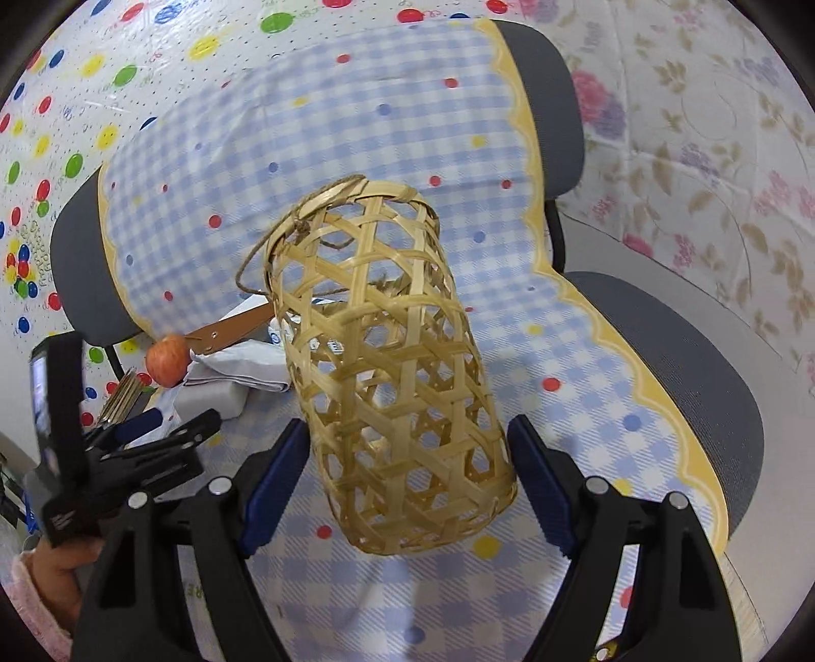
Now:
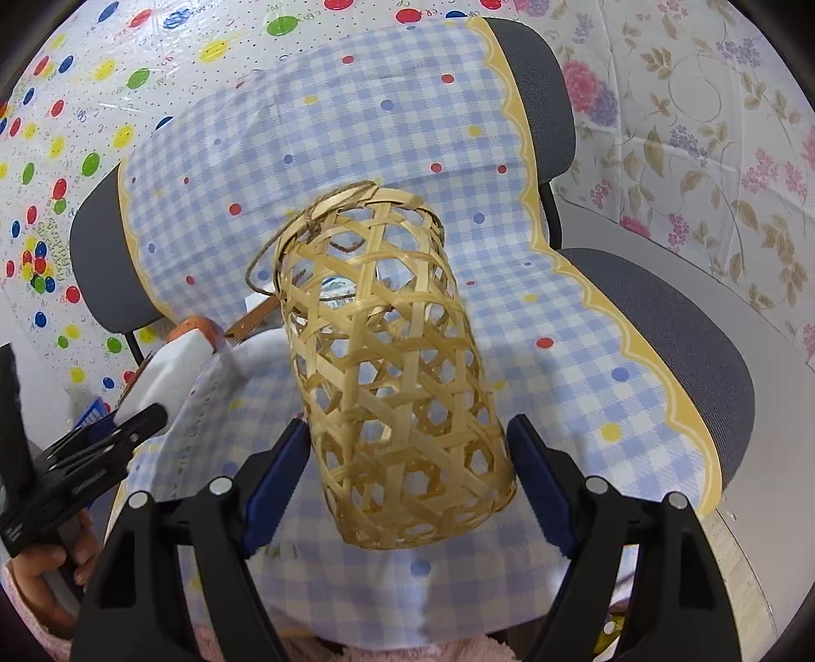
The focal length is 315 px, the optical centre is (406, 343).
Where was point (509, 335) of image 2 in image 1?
[512, 375]
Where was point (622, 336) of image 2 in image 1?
[634, 377]
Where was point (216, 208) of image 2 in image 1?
[194, 220]
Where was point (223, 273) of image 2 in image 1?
[202, 290]
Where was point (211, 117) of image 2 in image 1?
[194, 118]
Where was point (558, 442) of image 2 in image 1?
hidden
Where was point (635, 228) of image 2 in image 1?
[639, 247]
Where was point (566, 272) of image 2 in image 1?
[573, 300]
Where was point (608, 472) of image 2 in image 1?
hidden
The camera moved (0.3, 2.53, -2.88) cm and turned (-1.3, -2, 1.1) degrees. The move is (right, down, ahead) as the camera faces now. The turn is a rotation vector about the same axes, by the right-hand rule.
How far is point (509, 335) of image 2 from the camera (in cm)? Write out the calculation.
In image 1: (512, 375)
Lens distortion: small
Corrected for the turn = (512, 375) rotated by (1.3, 2, -1.1) degrees = (525, 366)
Shift in y = 366 − 335 = 31 px
Pixels from centre = 366 − 343 = 23 px
Depth = (focal length × move down − pixels from centre × move ahead) / shift = (315 × 2.53 − 23 × (-2.88)) / 31 = (796.95 − (-66.24)) / 31 = 863.19 / 31 = 27.8 cm
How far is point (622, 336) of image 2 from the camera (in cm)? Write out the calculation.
In image 1: (634, 377)
Lens distortion: too large to triangulate
Depth by eye ≈ 22.4 cm
